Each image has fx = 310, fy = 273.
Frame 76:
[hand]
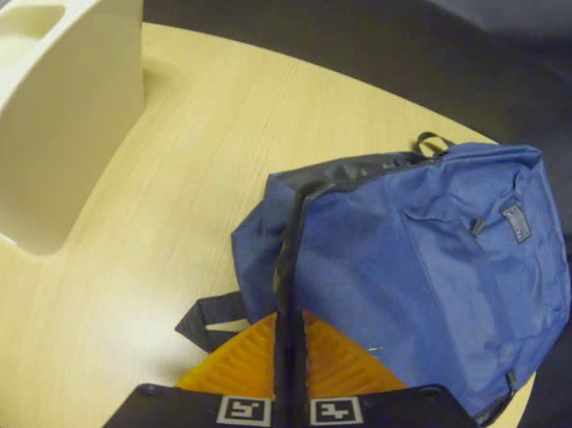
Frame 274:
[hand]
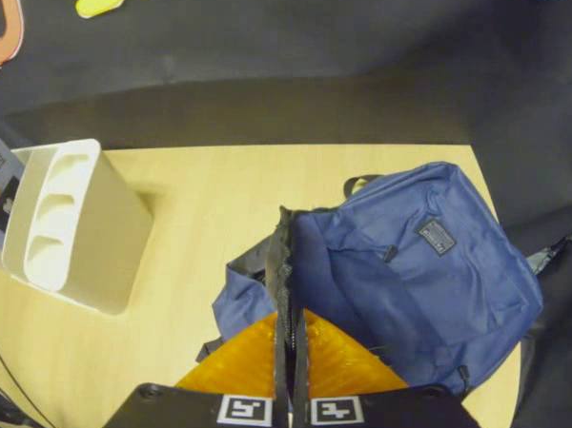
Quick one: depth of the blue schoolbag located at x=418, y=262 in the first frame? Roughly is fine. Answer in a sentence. From the lens, the blue schoolbag located at x=418, y=262 in the first frame is about 26 centimetres away.
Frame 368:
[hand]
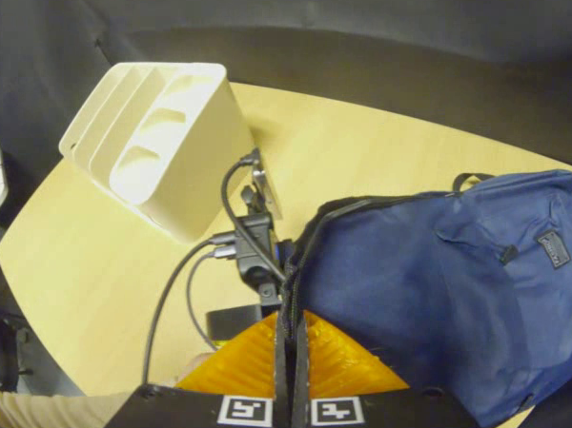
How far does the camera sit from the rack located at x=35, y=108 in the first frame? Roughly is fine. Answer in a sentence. The z-distance from the camera to the rack located at x=35, y=108 in the first frame is 13 centimetres.
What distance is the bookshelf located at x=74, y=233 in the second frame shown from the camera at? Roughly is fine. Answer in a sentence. In camera coordinates, the bookshelf located at x=74, y=233 in the second frame shown has a depth of 32 centimetres.
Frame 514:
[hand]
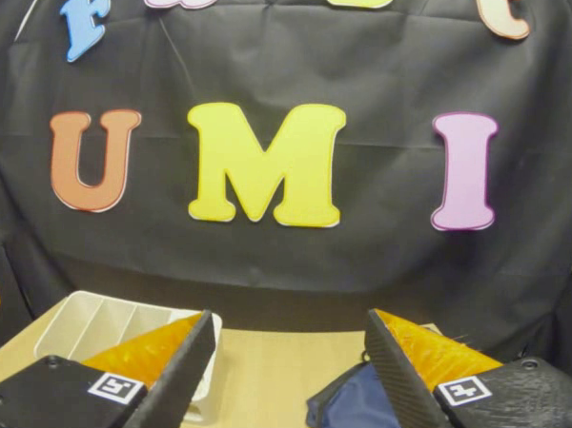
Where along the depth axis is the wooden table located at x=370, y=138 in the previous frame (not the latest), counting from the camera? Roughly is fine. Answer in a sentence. From where the picture was taken, the wooden table located at x=370, y=138 in the previous frame (not the latest) is about 51 centimetres away.
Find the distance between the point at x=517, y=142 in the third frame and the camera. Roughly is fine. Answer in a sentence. The picture puts the point at x=517, y=142 in the third frame at a depth of 40 centimetres.
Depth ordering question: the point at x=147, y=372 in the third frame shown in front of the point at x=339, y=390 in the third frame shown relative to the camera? No
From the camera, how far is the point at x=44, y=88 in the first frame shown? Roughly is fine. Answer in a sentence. The point at x=44, y=88 in the first frame shown appears at a camera distance of 13 centimetres.
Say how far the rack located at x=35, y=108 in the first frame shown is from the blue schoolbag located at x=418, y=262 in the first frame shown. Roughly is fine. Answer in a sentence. The blue schoolbag located at x=418, y=262 in the first frame shown lies at a distance from the rack located at x=35, y=108 in the first frame shown of about 32 centimetres.
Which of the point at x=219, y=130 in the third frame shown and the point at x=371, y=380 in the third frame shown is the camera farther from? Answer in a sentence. Between the point at x=219, y=130 in the third frame shown and the point at x=371, y=380 in the third frame shown, the object deeper in the scene is the point at x=219, y=130 in the third frame shown.
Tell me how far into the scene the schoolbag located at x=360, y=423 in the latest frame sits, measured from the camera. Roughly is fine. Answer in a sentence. From where the picture was taken, the schoolbag located at x=360, y=423 in the latest frame is about 39 centimetres away.
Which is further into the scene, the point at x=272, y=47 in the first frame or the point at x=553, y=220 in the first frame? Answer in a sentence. Measured from the camera, the farther of the point at x=272, y=47 in the first frame and the point at x=553, y=220 in the first frame is the point at x=272, y=47 in the first frame.
